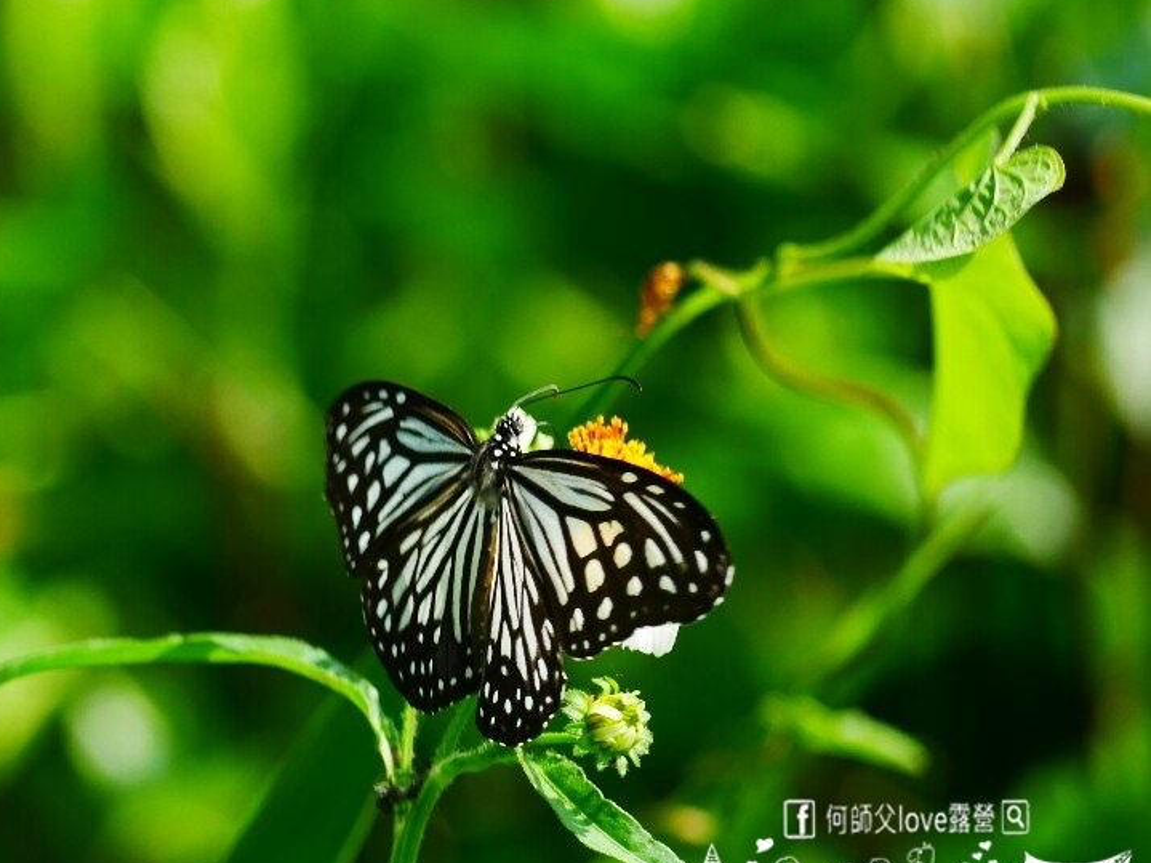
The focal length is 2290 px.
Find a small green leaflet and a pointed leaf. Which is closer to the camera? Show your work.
Small green leaflet: at (983, 362), depth ≈ 43.6 cm
Pointed leaf: at (200, 652), depth ≈ 39.5 cm
Comparison: 39.5 < 43.6
Closer: pointed leaf
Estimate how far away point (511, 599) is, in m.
0.378
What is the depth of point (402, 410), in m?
0.418
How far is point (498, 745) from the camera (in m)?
0.377
